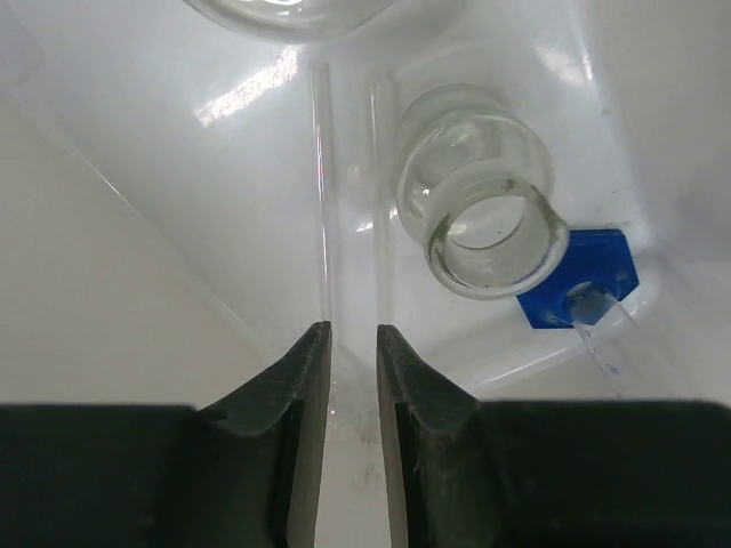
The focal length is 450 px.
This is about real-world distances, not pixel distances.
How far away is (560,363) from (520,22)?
16.9cm

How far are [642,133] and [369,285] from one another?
0.421ft

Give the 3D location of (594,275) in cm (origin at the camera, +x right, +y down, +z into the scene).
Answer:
(10.2, -0.2, 19.4)

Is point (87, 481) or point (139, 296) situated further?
point (139, 296)

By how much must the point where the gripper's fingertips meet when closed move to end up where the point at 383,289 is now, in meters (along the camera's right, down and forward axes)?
(0.014, -0.013, 0.067)

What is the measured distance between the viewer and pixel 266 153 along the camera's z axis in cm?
18.0

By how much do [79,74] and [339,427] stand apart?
0.722ft

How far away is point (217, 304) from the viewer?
22.3 centimetres

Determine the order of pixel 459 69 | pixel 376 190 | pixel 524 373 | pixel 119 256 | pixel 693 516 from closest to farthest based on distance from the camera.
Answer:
pixel 693 516, pixel 459 69, pixel 376 190, pixel 119 256, pixel 524 373

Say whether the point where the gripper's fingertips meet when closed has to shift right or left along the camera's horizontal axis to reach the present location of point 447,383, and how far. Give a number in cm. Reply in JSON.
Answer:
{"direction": "right", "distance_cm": 2.0}

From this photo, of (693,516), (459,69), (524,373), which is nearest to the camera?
(693,516)

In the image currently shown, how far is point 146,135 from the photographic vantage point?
0.177 metres

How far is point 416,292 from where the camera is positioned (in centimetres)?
21.7

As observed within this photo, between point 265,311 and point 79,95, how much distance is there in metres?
0.119

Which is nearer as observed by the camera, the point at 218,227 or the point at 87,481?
the point at 87,481

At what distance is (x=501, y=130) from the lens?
12.6cm

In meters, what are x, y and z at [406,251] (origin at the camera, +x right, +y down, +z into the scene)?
(0.021, -0.012, 0.204)

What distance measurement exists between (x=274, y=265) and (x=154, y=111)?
80 millimetres

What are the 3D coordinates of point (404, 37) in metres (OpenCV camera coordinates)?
(0.016, -0.085, 0.156)

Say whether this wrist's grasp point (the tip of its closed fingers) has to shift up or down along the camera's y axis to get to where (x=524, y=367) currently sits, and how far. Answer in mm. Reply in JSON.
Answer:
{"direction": "down", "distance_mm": 30}

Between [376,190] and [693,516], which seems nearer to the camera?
[693,516]

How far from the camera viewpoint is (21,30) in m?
0.157

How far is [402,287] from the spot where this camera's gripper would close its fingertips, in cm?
7.1

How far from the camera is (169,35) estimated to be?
15.7 centimetres

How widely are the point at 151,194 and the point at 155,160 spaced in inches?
0.64

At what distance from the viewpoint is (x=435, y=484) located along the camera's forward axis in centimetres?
5.5

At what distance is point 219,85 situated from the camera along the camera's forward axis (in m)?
0.166
